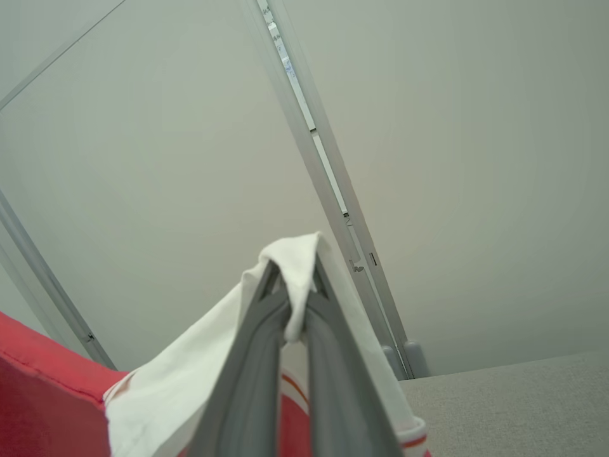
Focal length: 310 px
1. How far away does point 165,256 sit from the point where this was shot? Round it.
about 87 centimeters
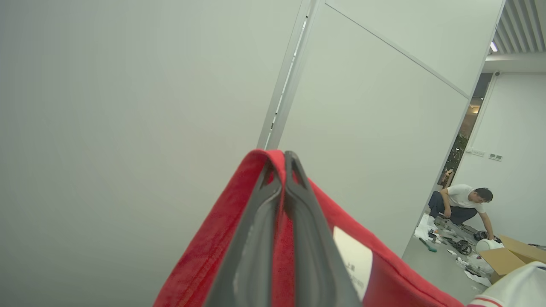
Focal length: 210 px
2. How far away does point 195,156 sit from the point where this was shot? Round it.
about 62 centimeters
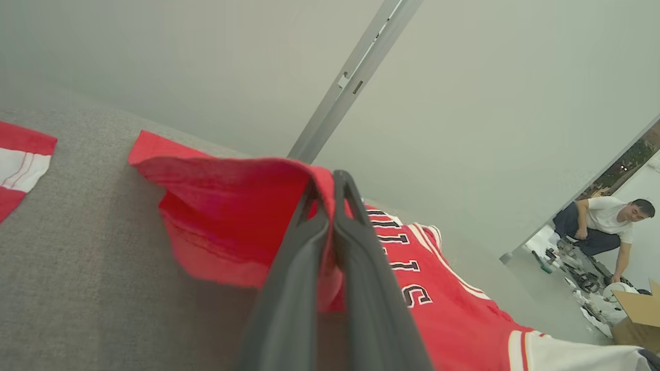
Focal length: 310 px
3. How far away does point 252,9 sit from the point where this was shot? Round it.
about 55 centimeters
